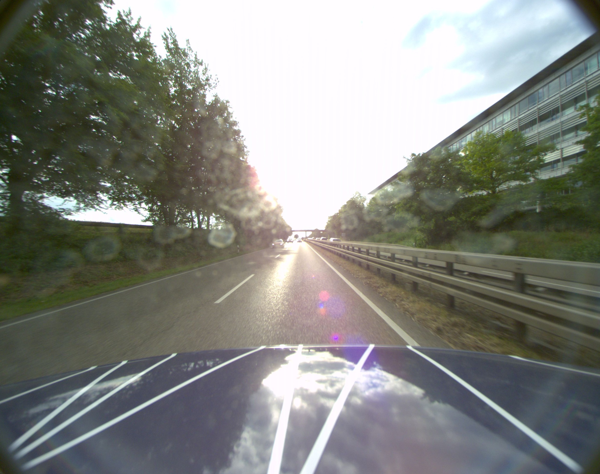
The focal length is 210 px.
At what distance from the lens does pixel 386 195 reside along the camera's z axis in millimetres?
57279

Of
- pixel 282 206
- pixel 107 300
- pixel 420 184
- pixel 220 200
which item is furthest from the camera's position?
pixel 282 206

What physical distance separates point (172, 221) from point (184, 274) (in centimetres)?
873

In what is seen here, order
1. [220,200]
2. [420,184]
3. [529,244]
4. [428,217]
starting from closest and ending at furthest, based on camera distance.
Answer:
[529,244], [220,200], [420,184], [428,217]

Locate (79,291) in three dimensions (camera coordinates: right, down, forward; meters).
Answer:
(-8.76, 2.04, 8.34)

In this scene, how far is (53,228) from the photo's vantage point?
373 inches

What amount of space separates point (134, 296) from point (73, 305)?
51.1 inches

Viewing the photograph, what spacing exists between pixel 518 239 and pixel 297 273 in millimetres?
18583

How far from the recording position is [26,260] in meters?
8.05

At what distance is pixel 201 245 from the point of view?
2227 cm

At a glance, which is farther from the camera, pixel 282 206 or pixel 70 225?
pixel 282 206

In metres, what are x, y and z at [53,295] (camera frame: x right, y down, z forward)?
(-9.13, 2.07, 7.77)

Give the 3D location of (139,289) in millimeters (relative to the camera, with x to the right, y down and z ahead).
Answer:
(-5666, 1765, 7365)

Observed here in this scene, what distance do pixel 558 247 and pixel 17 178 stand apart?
28.4 metres

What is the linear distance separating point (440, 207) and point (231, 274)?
22.8m

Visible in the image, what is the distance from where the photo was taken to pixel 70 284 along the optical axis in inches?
345

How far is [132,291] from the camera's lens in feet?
23.8

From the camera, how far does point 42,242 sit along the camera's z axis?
9304 millimetres

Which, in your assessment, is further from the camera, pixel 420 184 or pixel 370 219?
pixel 370 219

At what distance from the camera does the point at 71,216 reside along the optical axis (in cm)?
1008

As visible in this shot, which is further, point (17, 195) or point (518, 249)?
point (518, 249)

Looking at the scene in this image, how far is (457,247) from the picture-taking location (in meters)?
21.0

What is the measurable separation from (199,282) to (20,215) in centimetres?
826
